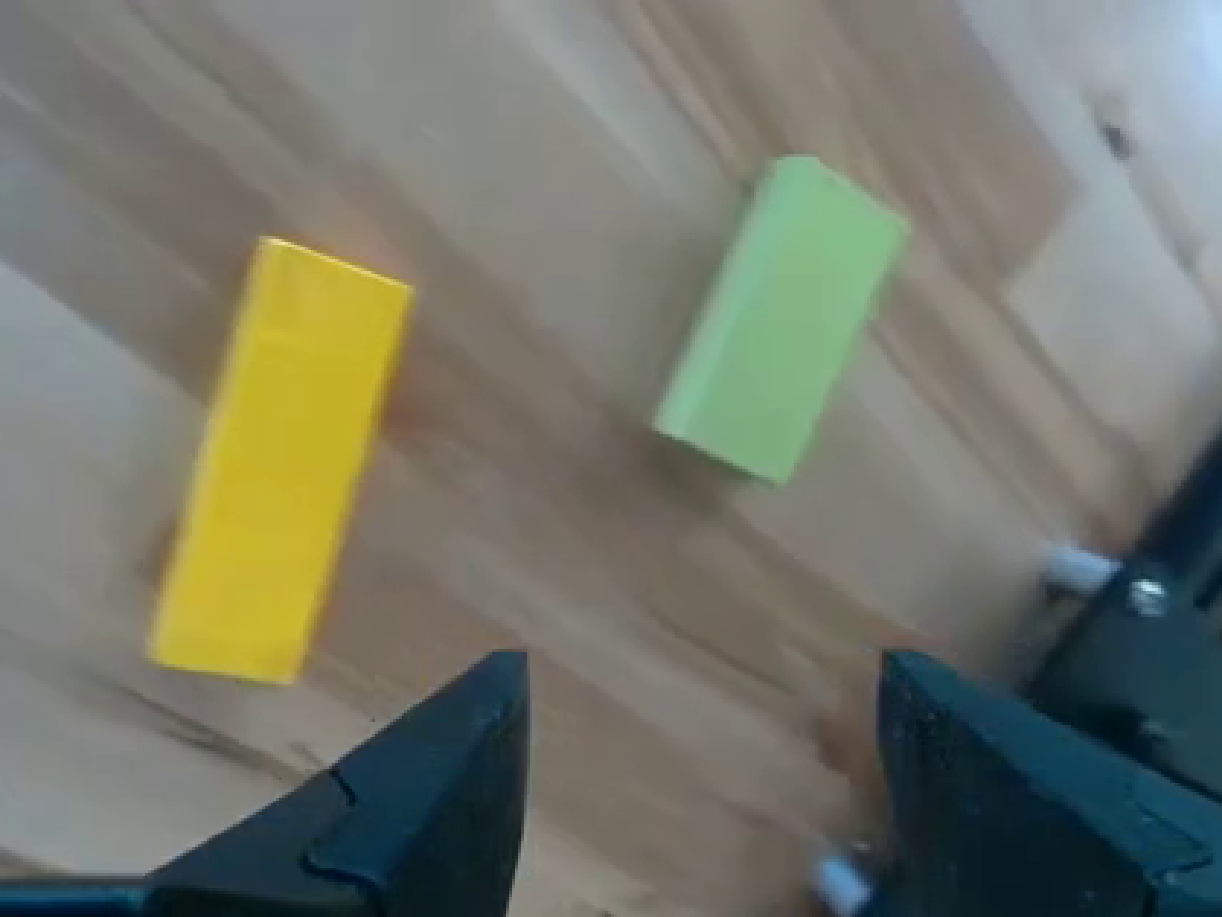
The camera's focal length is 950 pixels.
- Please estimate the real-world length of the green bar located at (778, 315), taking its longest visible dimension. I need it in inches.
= 2.5
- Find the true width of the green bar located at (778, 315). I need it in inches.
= 1.3
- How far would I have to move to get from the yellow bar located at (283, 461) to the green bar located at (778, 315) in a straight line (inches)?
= 3.9
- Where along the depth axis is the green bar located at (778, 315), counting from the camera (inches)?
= 7.6
